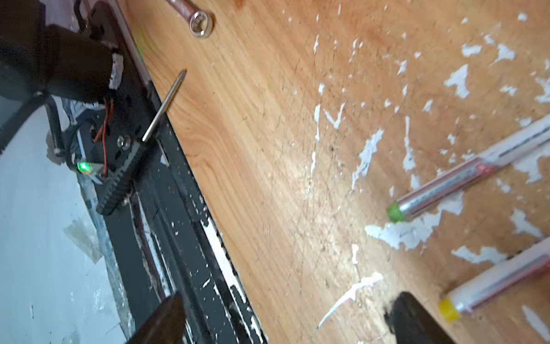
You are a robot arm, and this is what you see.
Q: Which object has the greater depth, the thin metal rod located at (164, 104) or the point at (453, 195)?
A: Of the thin metal rod located at (164, 104) and the point at (453, 195), the one sitting further away is the thin metal rod located at (164, 104).
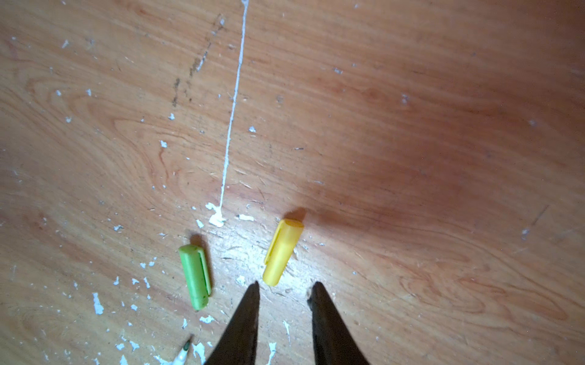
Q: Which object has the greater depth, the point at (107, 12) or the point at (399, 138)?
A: Of the point at (107, 12) and the point at (399, 138), the one sitting further away is the point at (107, 12).
